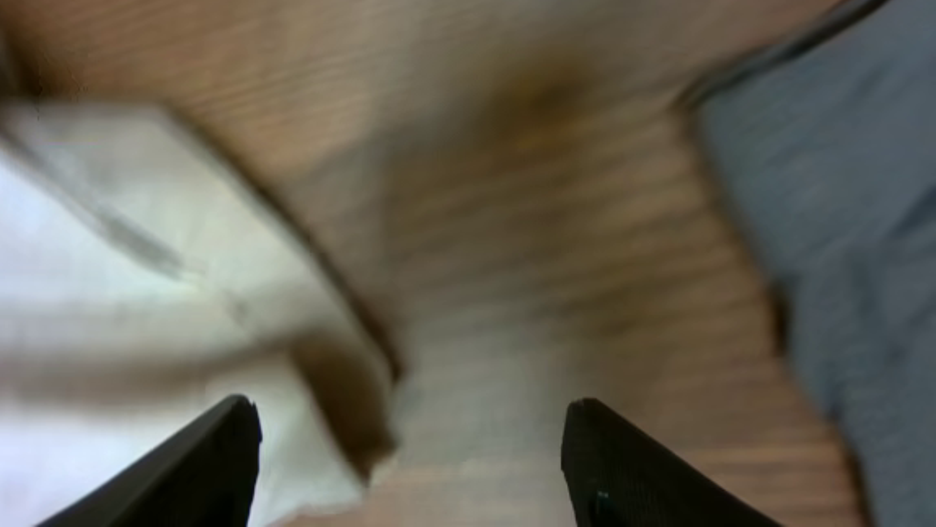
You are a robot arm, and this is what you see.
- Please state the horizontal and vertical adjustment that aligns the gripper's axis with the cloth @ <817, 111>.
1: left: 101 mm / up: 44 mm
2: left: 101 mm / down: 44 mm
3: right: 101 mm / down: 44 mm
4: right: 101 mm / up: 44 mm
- 4
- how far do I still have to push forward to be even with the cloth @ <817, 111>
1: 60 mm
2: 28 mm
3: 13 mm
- 1
